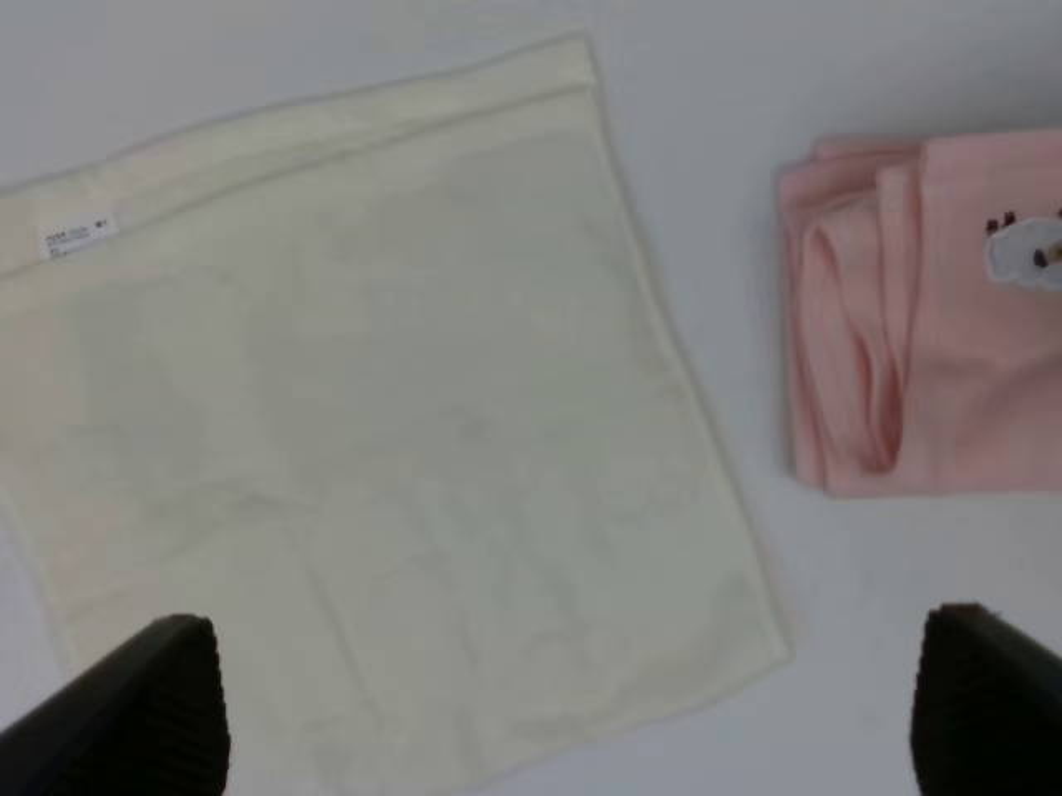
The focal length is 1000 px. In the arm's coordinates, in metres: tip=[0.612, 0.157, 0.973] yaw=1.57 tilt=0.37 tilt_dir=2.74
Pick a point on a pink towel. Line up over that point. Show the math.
Pink towel: at (930, 332)
Going straight down, the gripper lands at: (447, 447)
Offset right in the image ≈ 0.171 m
Offset up in the image ≈ 0.040 m
Image right, in the arm's axes = (cos(yaw), sin(yaw)) = (cos(1.57), sin(1.57)) = (0.001, 1.000)
Image up, in the arm's axes = (-sin(yaw), cos(yaw)) = (-1.000, 0.001)
Move = offset right * image right + offset up * image up = 0.171 * (0.001, 1.000) + 0.040 * (-1.000, 0.001) = (-0.040, 0.171) m
New position = tip + move = (0.612, 0.157) + (-0.040, 0.171) = (0.572, 0.328) m
Distance to move = sqrt((-0.040)^2 + 0.171^2) = 0.176 m
Lined up before moving (within 0.02 m)? 0.176 >= 0.02, so no
